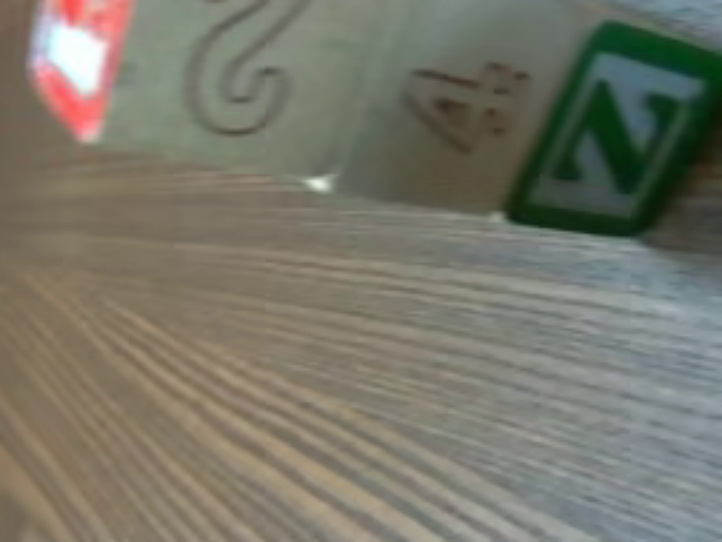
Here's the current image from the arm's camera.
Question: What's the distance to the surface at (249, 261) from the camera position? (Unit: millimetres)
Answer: It's roughly 251 millimetres from the lens.

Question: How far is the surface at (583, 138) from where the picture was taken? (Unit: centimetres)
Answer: 13.3 centimetres or so.

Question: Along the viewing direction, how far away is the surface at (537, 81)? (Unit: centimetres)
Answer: Its depth is about 12.3 centimetres.

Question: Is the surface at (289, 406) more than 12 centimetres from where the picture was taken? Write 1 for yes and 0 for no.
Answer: 1

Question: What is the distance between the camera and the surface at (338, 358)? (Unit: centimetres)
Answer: 21.4 centimetres from the camera.

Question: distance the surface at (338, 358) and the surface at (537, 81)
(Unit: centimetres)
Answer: Roughly 10.5 centimetres in a straight line.

